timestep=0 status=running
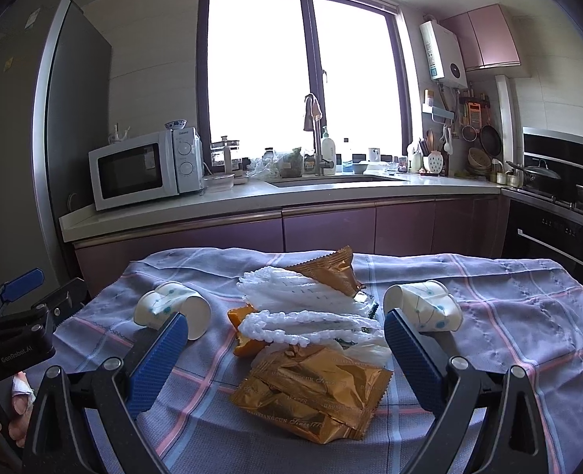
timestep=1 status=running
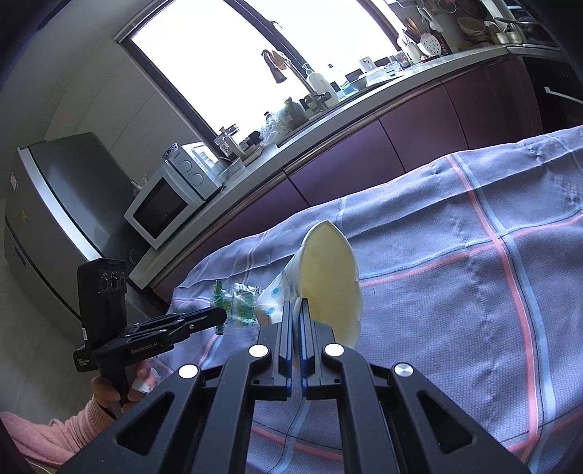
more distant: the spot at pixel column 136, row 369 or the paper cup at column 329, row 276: spot at pixel column 136, row 369
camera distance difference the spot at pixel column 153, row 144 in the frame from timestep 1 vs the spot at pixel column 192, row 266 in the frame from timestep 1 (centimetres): 23
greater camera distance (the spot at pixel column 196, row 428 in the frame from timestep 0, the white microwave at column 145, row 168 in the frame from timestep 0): white microwave at column 145, row 168 in the frame from timestep 0
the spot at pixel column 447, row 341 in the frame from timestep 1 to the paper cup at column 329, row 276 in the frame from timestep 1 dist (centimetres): 9
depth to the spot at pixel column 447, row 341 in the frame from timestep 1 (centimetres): 11
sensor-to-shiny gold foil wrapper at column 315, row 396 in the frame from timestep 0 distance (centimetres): 15
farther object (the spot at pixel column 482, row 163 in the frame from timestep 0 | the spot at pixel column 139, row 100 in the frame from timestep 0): spot at pixel column 482, row 163 in the frame from timestep 0
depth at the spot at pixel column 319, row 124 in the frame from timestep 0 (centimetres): 114
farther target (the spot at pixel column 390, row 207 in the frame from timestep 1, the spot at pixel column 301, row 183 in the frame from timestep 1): spot at pixel column 301, row 183 in the frame from timestep 1
